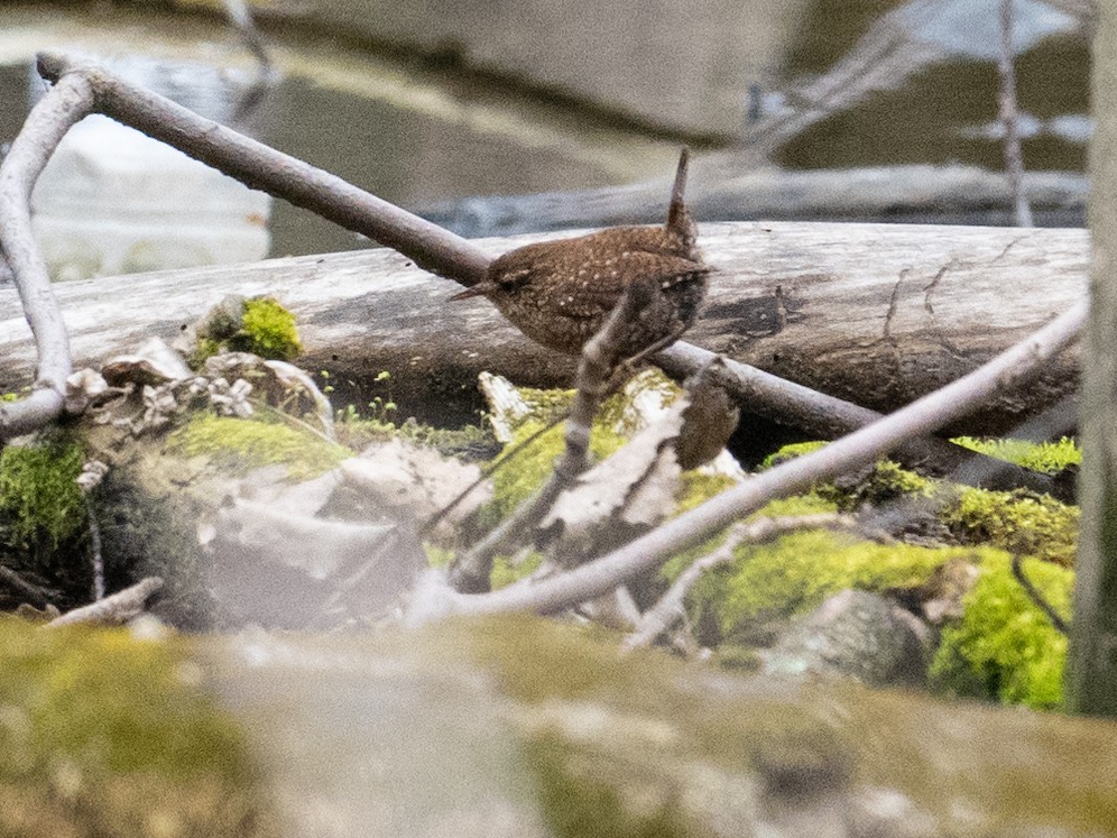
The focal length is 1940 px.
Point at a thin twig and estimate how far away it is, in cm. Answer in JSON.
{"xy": [776, 482], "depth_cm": 61.8}
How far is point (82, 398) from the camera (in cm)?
78.1
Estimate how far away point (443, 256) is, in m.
0.89
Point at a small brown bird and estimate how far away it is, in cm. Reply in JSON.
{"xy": [600, 279], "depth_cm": 78.4}
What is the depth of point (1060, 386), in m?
0.93
